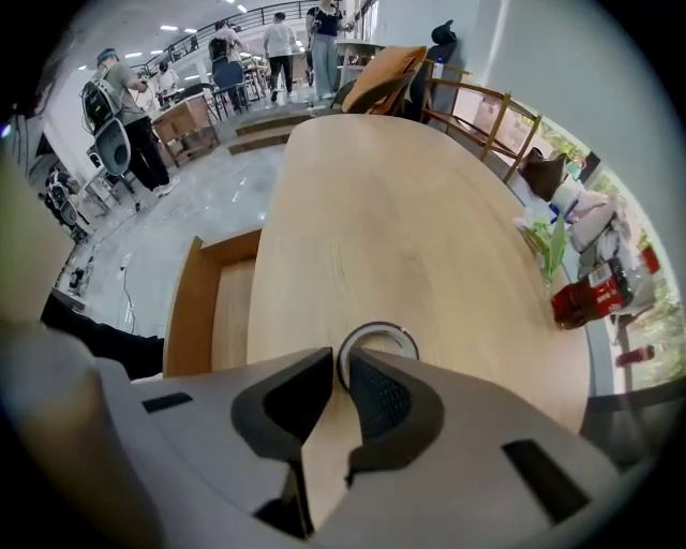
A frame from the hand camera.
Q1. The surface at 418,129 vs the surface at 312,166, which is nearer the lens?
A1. The surface at 312,166 is nearer.

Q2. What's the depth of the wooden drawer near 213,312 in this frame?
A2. That's 25.6 cm.

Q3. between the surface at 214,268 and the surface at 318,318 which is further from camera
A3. The surface at 214,268 is deeper.

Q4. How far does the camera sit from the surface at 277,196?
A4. That's 22.0 cm.

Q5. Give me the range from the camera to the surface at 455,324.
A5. That's 13.4 cm.

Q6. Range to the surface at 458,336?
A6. The surface at 458,336 sits about 12.8 cm away.

